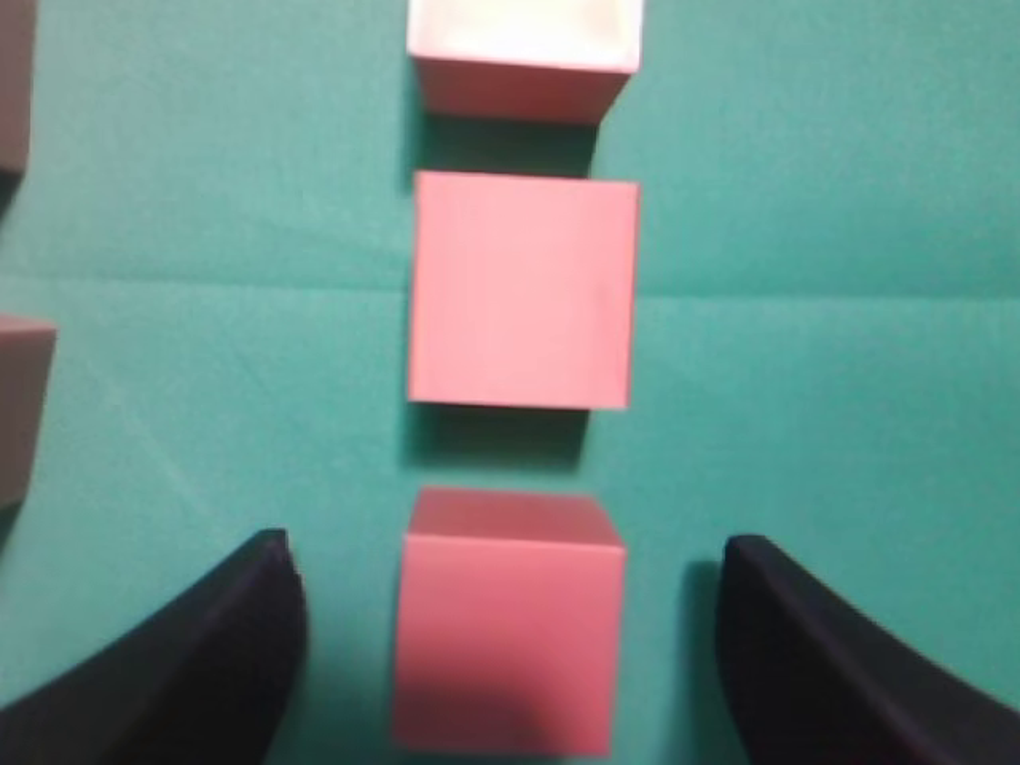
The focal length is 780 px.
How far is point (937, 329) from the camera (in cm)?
14.0
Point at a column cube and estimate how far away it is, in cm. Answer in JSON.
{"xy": [16, 126], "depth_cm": 12.2}
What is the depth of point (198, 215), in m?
0.130
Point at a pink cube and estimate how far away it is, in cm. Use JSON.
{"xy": [512, 577], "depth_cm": 10.8}
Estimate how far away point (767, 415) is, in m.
0.138
